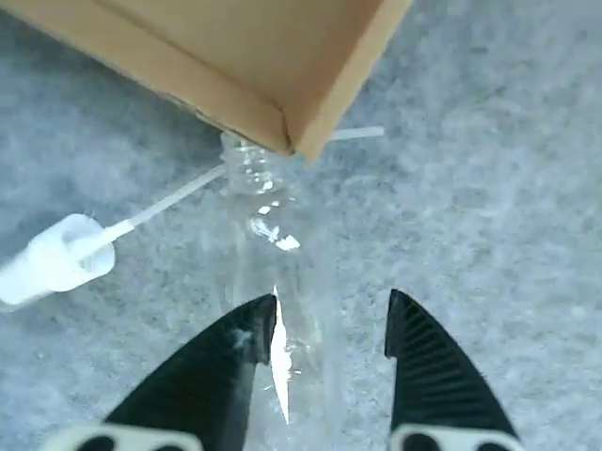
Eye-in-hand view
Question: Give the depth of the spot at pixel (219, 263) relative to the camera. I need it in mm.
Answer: ~144 mm

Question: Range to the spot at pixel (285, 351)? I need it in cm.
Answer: ~15.8 cm

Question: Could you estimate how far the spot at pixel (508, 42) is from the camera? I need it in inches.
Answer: ~4.4 in

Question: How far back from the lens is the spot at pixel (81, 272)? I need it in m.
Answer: ~0.133 m

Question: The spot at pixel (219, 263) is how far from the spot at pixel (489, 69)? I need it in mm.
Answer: ~101 mm

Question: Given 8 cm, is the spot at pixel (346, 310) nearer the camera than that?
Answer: No

